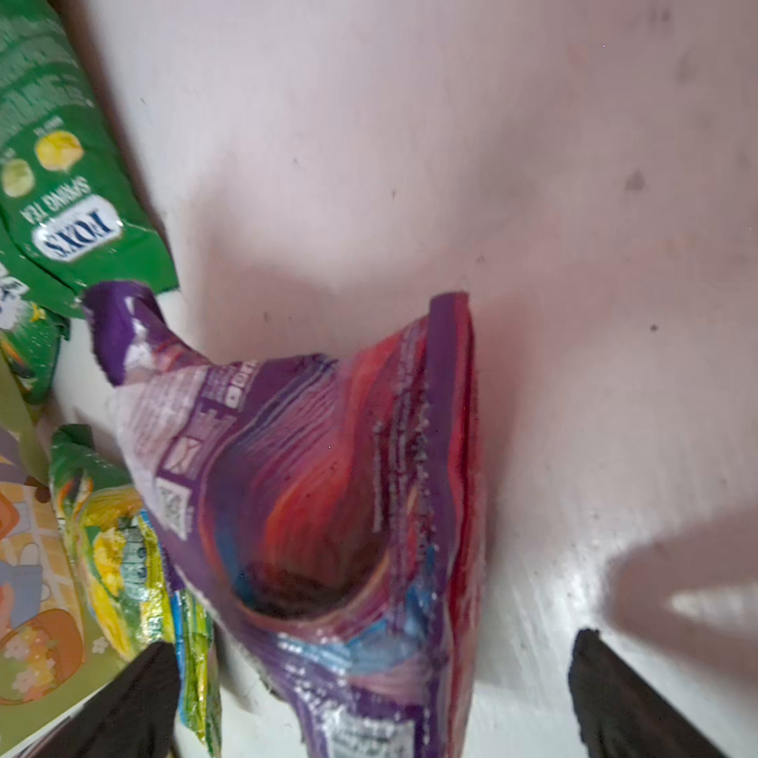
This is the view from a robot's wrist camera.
By how much should the gripper move forward to bring its tips level with the purple packet at 326,506? No need to be exact.
Answer: 0.01 metres.
With depth held fixed, what translation aligns the gripper with the purple packet at 326,506?
(A) left by 0.01 metres, up by 0.03 metres
(B) left by 0.01 metres, down by 0.03 metres
Answer: A
